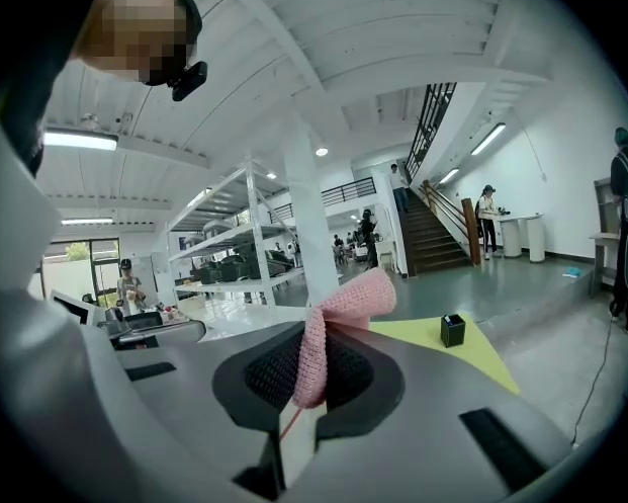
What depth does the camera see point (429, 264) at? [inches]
103.5 inches.
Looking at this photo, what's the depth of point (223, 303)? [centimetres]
207.6 centimetres.
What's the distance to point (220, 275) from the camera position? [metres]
1.442 metres.
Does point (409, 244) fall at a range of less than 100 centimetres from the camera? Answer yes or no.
No.
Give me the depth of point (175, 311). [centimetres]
146.2 centimetres.
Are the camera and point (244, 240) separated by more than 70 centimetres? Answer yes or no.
Yes.
